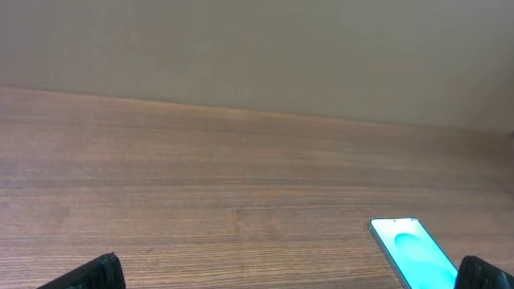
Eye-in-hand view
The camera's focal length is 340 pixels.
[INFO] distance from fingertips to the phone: 31 centimeters
